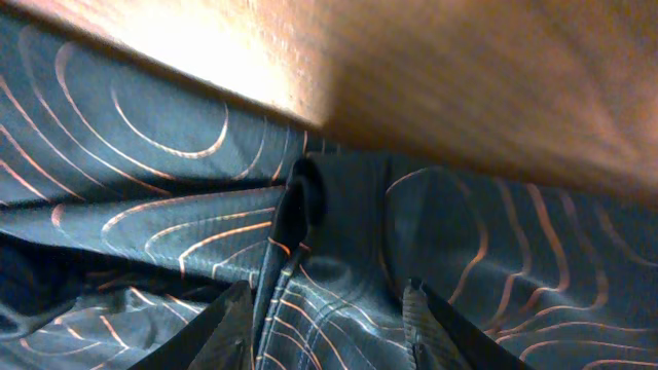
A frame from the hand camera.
**Question:** Depth of the spot at column 300, row 293 from the viewer? No need to be exact.
**Answer:** 12 cm

**Question:** From this vantage point, how far off is the spot at column 531, row 102? No need to be exact.
**Answer:** 11 cm

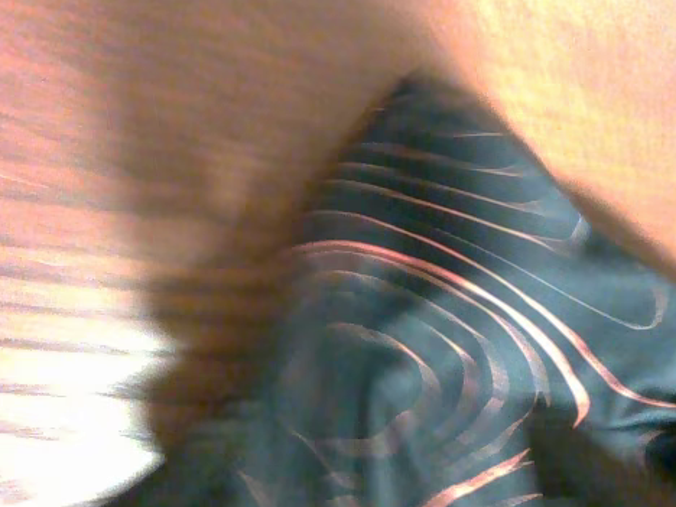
**Question:** Depth of the spot at column 364, row 383 from the viewer? No need to be exact.
**Answer:** 15 cm

**Question:** From this vantage point, how far off is the spot at column 675, row 20? No need to be exact.
**Answer:** 17 cm

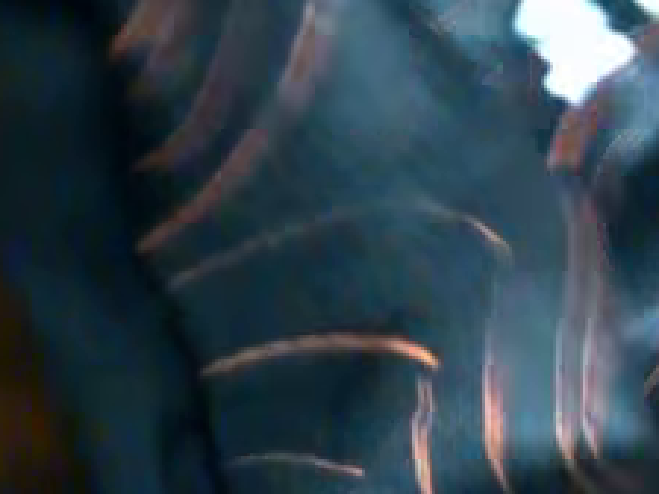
**Question:** Depth of the spot at column 357, row 192 from the viewer? No need to be exact.
**Answer:** 11 cm

**Question:** From this vantage point, how far off is the spot at column 110, row 377? No need to be exact.
**Answer:** 9 cm

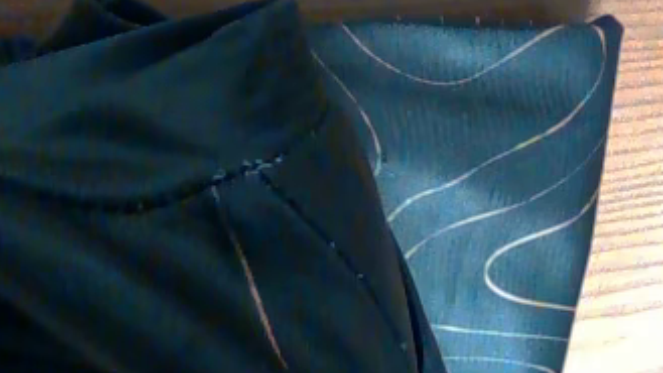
**Question:** Depth of the spot at column 591, row 257 from the viewer? No need to be exact.
**Answer:** 23 cm

**Question:** From this vantage point, how far off is the spot at column 442, row 259? No need to be exact.
**Answer:** 19 cm

